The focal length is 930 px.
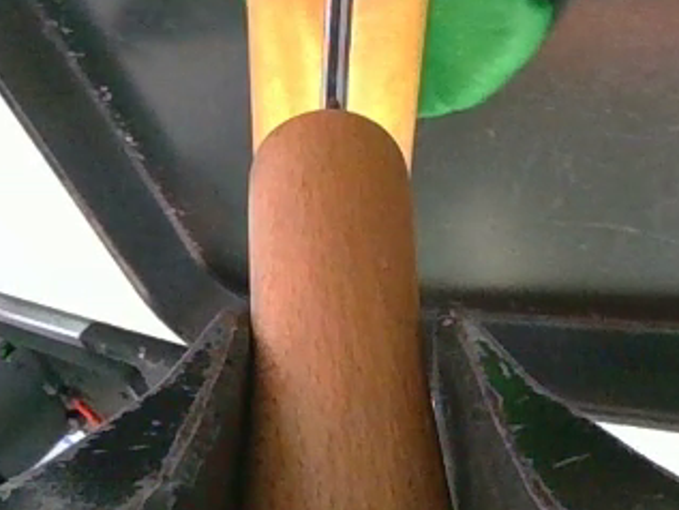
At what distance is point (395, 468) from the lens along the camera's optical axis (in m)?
0.107

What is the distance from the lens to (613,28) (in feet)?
0.665

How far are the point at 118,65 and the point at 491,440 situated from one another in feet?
0.844

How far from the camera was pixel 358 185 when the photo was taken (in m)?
0.142

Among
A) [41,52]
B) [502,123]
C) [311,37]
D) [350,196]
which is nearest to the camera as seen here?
[350,196]

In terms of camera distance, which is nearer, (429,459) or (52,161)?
(429,459)

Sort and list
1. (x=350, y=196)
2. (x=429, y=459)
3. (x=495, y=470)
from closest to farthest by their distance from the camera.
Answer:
(x=495, y=470)
(x=429, y=459)
(x=350, y=196)

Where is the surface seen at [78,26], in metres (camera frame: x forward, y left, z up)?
(0.318, 0.090, 0.079)

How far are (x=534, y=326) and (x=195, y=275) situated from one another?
0.150 metres

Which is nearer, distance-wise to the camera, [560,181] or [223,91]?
[560,181]

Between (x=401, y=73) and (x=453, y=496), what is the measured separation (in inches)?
4.01

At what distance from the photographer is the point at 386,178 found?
0.479 ft

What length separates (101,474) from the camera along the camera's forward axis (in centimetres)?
8.4

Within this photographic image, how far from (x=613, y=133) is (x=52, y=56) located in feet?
0.679

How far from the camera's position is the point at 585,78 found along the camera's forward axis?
215 millimetres

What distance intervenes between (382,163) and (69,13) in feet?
0.680

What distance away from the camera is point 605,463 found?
0.084 metres

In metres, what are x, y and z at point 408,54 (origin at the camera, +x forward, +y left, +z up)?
(0.194, -0.015, 0.043)

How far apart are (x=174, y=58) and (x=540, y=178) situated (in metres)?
0.128

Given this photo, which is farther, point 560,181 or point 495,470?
point 560,181

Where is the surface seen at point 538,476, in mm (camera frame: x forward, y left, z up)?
(82, -18, -19)

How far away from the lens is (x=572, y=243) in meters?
0.254

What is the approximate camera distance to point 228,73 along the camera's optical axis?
288 millimetres
